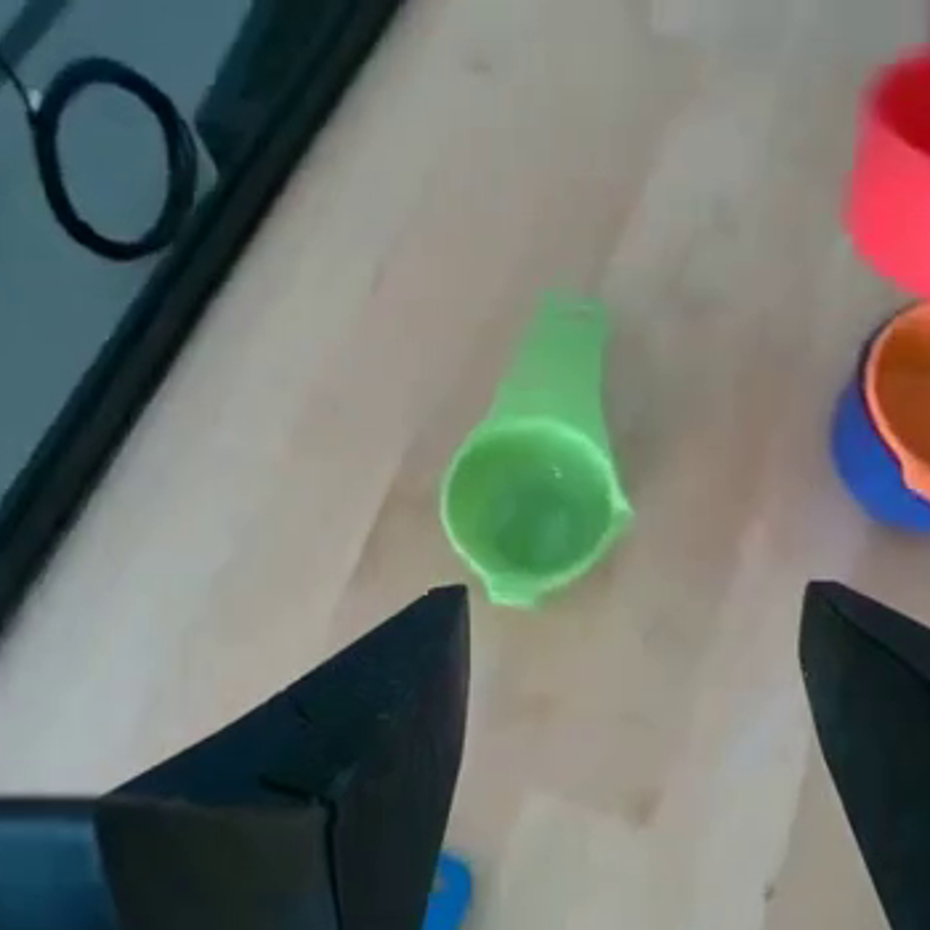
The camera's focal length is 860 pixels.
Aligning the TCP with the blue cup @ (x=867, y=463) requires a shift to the right.
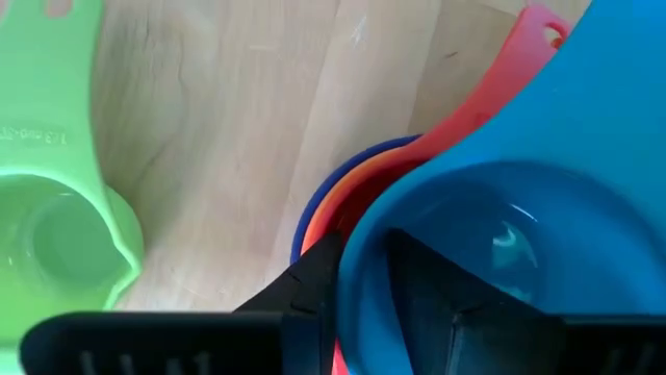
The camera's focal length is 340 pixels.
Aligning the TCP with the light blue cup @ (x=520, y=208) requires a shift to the right.
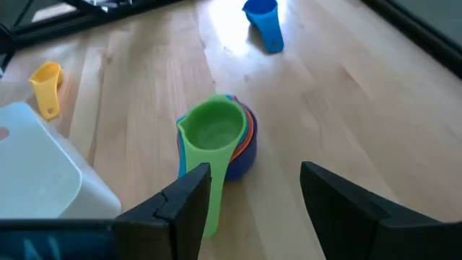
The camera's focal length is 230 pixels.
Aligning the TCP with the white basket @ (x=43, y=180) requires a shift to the left.
